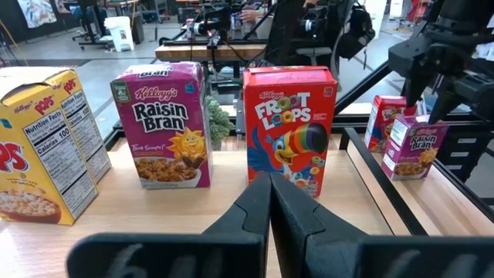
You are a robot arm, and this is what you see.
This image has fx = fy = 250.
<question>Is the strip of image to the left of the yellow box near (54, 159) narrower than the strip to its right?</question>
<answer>Yes.</answer>
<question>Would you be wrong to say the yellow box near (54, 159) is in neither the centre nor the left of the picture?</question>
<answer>Yes.</answer>
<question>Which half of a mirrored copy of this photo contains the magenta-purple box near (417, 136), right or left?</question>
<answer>Left.</answer>
